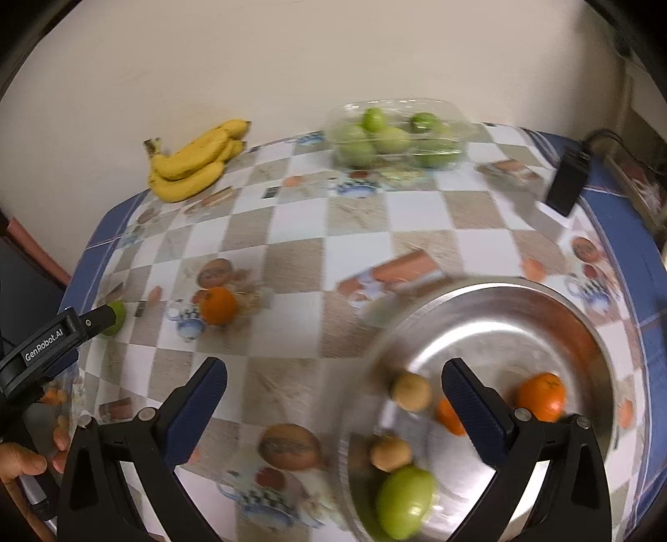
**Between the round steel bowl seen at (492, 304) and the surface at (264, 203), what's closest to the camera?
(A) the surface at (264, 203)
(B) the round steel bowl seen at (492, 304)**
B

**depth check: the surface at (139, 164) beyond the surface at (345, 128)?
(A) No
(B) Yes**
B

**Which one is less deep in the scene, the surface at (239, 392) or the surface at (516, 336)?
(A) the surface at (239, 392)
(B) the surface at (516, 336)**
B

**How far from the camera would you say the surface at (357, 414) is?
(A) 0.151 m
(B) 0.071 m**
A

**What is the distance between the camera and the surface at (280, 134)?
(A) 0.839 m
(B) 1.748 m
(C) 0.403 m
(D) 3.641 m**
C

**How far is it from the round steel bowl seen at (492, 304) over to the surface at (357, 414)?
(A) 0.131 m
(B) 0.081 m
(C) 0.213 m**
A

